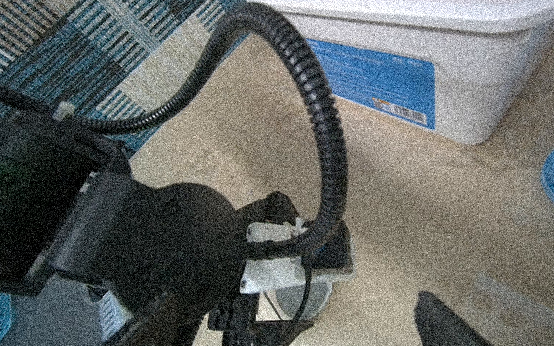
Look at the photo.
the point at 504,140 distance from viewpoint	250 millimeters
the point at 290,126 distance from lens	423 millimeters
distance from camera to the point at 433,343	81 millimeters
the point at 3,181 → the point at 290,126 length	351 millimeters
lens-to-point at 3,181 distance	107 millimeters
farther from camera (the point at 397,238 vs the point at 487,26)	The point at 397,238
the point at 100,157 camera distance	126 millimeters
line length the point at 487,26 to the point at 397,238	197 millimeters
